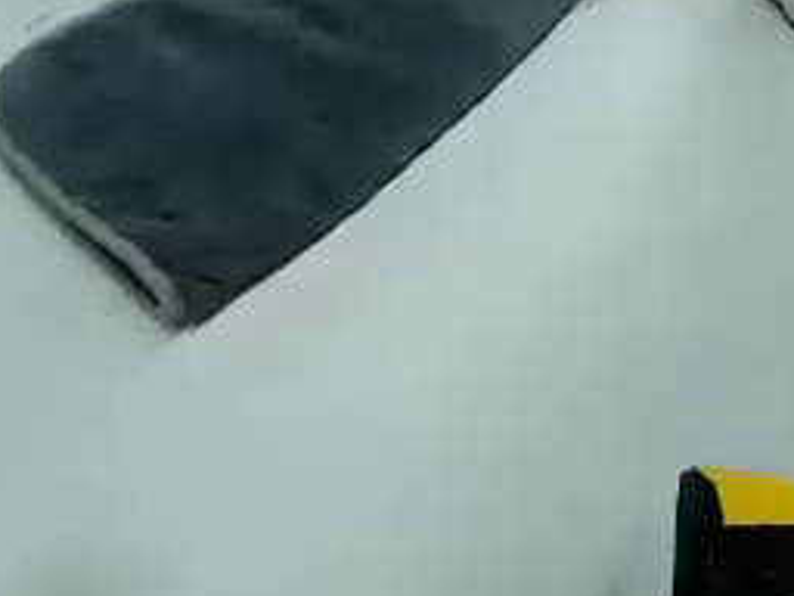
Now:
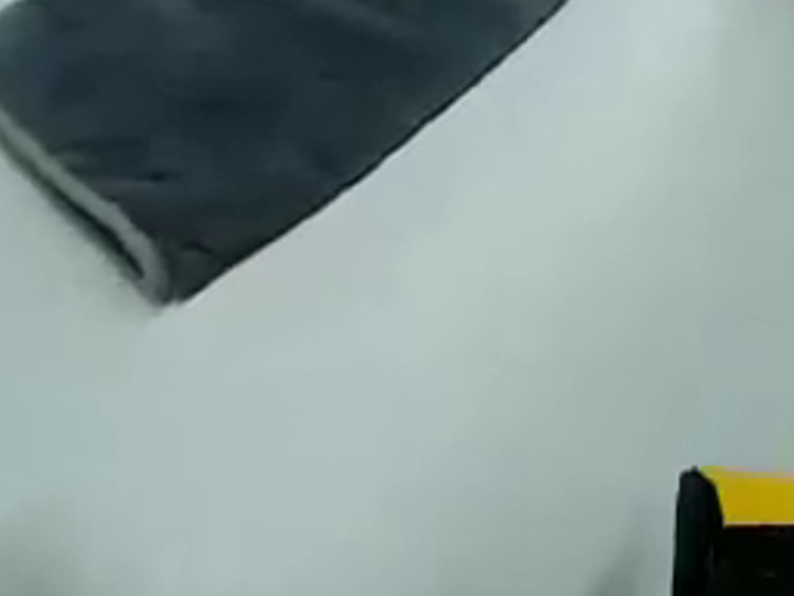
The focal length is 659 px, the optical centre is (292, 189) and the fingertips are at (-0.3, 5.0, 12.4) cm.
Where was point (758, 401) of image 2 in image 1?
[745, 424]
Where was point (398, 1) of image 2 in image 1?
[386, 40]
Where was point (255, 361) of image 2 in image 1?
[262, 384]
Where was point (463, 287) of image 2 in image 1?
[452, 312]
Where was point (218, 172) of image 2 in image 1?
[223, 210]
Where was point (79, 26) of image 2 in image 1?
[90, 70]
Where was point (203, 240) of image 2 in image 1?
[213, 273]
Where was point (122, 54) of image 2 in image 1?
[130, 97]
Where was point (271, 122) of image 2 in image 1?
[270, 161]
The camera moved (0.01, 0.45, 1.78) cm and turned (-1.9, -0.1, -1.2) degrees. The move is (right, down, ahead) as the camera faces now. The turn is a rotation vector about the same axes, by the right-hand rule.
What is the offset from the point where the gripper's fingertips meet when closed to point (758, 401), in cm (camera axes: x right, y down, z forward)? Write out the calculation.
Same point in image 1: (745, 424)
Lens distortion: too large to triangulate
Depth by eye ≈ 16.5 cm
Right of the camera ≈ 15.0 cm
Down from the camera ≈ 6.8 cm
From the fingertips = (right, down, depth) - fingertips = (15.0, 6.8, 16.5) - (-0.3, 5.0, 12.4) = (15.3, 1.8, 4.1) cm
Would closing now pinch that exact spot? no
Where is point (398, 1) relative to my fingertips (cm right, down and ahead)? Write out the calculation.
Same point in image 1: (386, 40)
Lens distortion: too large to triangulate
Depth by eye ≈ 28.2 cm
Right of the camera ≈ 4.7 cm
Down from the camera ≈ -8.4 cm
From the fingertips = (right, down, depth) - fingertips = (4.7, -8.4, 28.2) - (-0.3, 5.0, 12.4) = (5.0, -13.4, 15.8) cm
Would closing now pinch that exact spot? no
